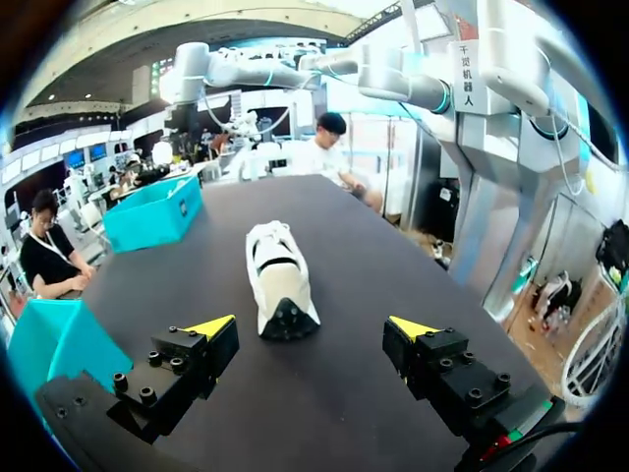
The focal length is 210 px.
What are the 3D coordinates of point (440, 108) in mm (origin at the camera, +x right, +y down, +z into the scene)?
(397, -410, 456)

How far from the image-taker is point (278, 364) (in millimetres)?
247

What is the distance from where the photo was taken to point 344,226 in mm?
602

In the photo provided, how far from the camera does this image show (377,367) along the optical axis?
0.236 meters

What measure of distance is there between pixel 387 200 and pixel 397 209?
167mm

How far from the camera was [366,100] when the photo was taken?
1.409 meters

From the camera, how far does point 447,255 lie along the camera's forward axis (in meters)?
1.720

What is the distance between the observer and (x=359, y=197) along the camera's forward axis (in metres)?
1.579

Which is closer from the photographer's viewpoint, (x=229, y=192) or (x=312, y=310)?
(x=312, y=310)

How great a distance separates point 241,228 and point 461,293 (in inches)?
23.76

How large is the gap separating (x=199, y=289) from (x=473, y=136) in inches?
29.40

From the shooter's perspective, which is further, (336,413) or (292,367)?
(292,367)

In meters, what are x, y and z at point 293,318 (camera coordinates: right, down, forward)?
(-0.025, 0.099, 0.254)

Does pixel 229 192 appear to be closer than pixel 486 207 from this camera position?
No

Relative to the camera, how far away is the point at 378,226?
0.597 meters

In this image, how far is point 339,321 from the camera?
0.315 m

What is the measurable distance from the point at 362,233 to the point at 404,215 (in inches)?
69.26
